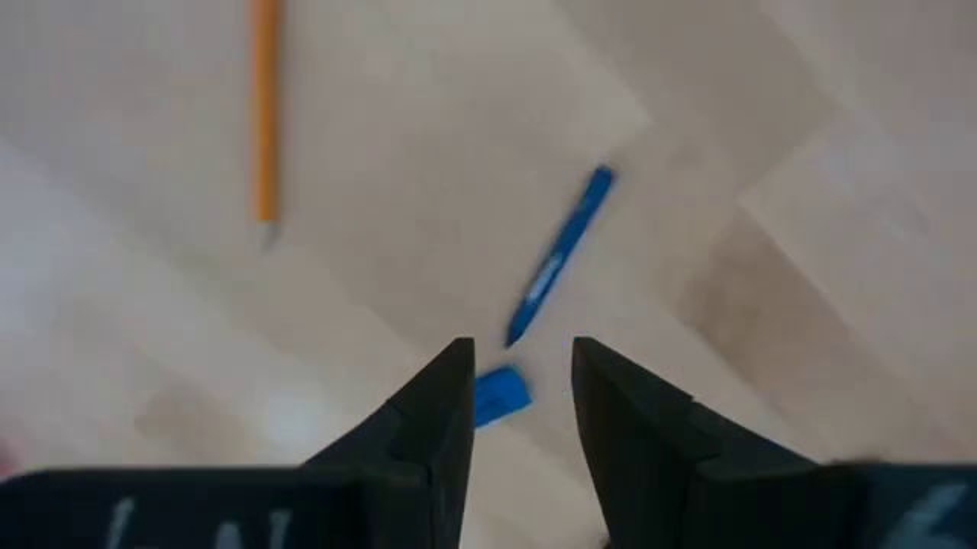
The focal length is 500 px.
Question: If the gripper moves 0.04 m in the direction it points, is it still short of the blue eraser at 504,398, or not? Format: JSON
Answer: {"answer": true}

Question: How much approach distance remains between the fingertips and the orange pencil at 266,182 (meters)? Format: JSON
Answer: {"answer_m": 0.107}

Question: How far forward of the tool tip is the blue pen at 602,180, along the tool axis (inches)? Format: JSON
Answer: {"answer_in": 3.8}

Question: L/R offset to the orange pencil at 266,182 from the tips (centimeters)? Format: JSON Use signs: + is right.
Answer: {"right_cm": -10.3}

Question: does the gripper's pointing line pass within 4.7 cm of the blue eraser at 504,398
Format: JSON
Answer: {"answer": false}

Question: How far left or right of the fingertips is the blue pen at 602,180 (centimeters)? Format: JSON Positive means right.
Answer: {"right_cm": 3.3}

